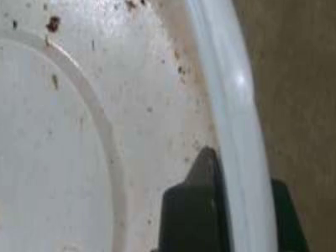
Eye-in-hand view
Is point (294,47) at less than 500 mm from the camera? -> no
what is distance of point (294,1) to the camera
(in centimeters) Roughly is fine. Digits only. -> 68
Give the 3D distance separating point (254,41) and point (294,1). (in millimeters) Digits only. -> 81
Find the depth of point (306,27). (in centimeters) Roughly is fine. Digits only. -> 67
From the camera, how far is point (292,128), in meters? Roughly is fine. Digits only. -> 0.68
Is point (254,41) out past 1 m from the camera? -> no
